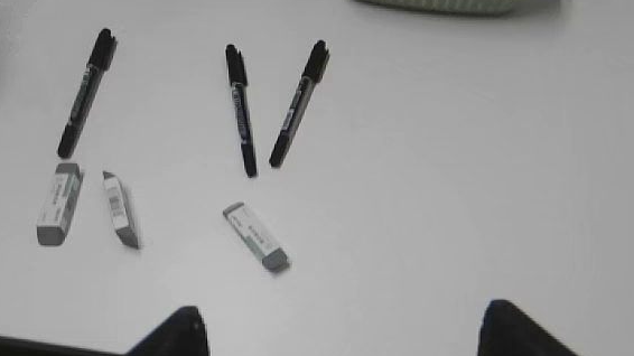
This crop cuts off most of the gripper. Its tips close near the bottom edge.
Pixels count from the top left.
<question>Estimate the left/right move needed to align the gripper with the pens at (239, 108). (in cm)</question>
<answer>Left 7.9 centimeters</answer>
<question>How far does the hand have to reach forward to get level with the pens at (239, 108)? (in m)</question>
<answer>0.334 meters</answer>
